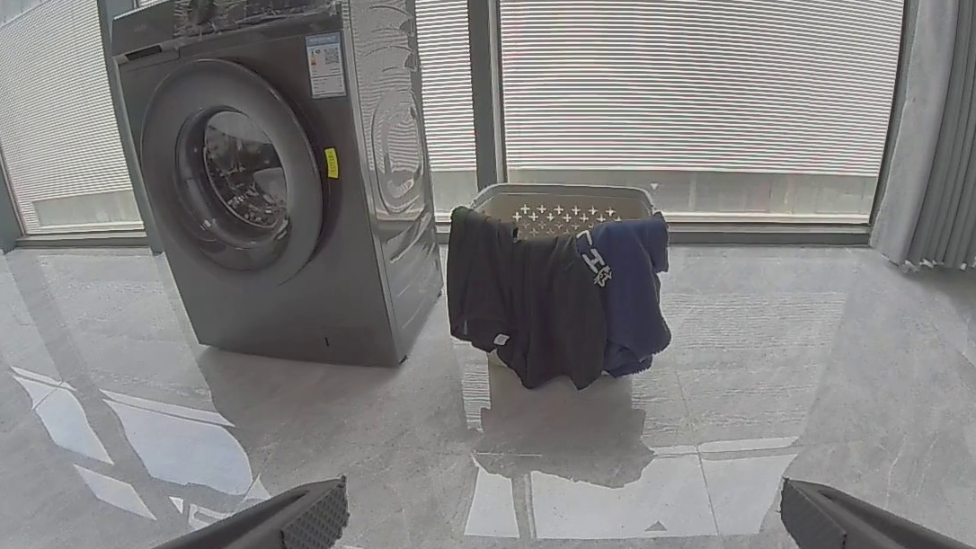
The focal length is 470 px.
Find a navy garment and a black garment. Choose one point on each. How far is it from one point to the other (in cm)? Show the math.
Navy garment: pixel (625, 253), depth ≈ 81.6 cm
Black garment: pixel (524, 296), depth ≈ 87.1 cm
Offset across the image ≈ 19.8 cm
Depth offset = 87.1 - 81.6 = 5.5 cm
Total distance = √(offset across the image² + depth offset²) = √(19.8² + 5.5²) = 20.5 cm
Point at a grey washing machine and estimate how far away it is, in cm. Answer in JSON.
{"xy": [272, 101], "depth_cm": 72.4}
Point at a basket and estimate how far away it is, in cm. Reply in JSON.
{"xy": [547, 210], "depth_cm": 109.6}
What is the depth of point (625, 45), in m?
1.43
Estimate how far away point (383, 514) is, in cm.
67.1
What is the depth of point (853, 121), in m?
1.49
